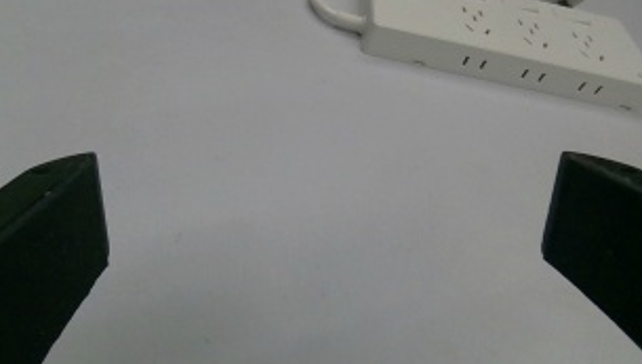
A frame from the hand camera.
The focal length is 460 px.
**Question:** In three-dimensional space, how far apart are the point at x=483, y=240 and the strip at pixel x=508, y=36, in centimeters? Answer in a sentence.
**Answer:** They're about 15.9cm apart.

**Question:** From the camera's point of view, is the point at x=483, y=240 more than 10cm away? Reply YES or NO.
**Answer:** YES

**Question:** Identify whichever of the strip at pixel x=508, y=36 and the point at x=3, y=163 lies farther from the camera. Answer in a sentence.
**Answer:** The strip at pixel x=508, y=36 is more distant.

**Question:** Quick one: depth of the point at x=508, y=188, in centimeters? Tell me briefly.
**Answer:** Approximately 26.3cm.

**Question:** How far is the point at x=85, y=104 located from the point at x=28, y=118, in centimeters? Answer in a sentence.
**Answer:** I'd say 2.7cm.

**Question:** The point at x=268, y=93: less than 10cm from camera? Reply YES or NO.
**Answer:** NO

